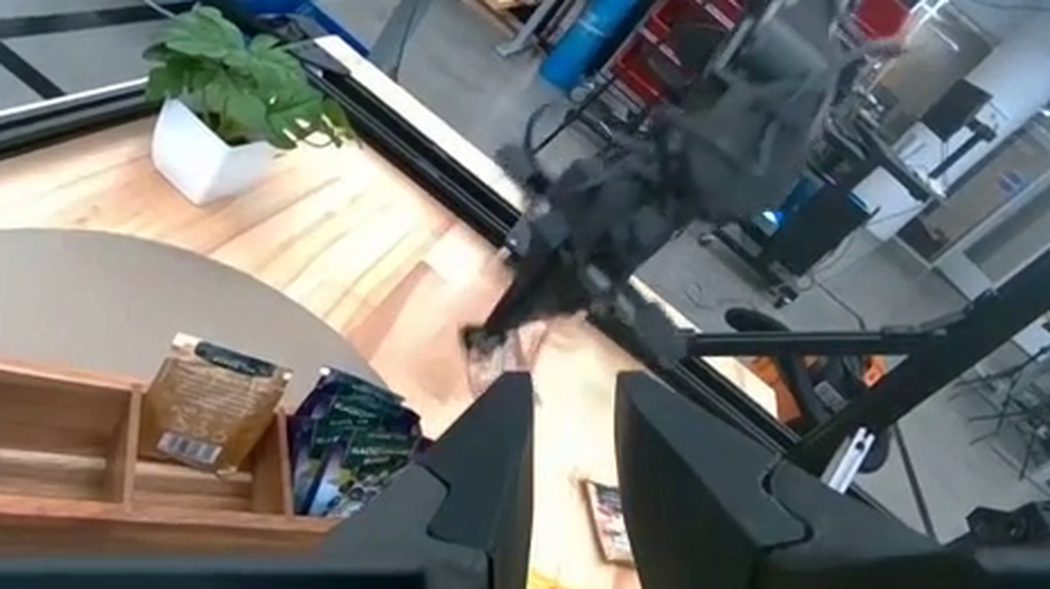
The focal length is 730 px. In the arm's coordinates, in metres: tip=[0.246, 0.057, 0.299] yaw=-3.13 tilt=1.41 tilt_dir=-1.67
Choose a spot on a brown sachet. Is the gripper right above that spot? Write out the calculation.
Brown sachet: at (213, 400)
Going straight down, the gripper lands: below the picture
Error right in the picture ~ -0.037 m
Error up in the picture ~ 0.212 m
Picture right, in the arm's axes = (cos(yaw), sin(yaw)) = (cos(-3.13), sin(-3.13)) = (-1.000, -0.012)
Picture up, in the arm's axes = (-sin(yaw), cos(yaw)) = (0.012, -1.000)
Move = error right * picture right + error up * picture up = -0.037 * (-1.000, -0.012) + 0.212 * (0.012, -1.000) = (0.040, -0.212) m
Target = tip + move = (0.246, 0.057) + (0.040, -0.212) = (0.286, -0.155) m
Length of the move = sqrt(0.040**2 + (-0.212)**2) = 0.216 m
Lined up (within 0.02 m)? 0.216 >= 0.02, so no
